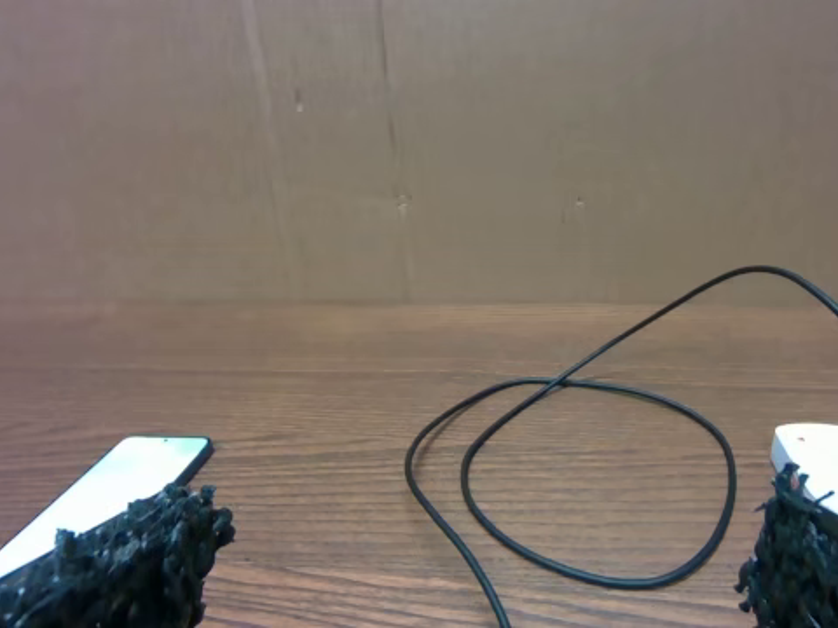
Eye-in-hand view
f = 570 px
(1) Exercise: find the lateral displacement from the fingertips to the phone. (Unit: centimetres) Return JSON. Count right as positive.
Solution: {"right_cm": -24.7}
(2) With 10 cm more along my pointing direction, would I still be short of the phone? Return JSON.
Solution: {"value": true}
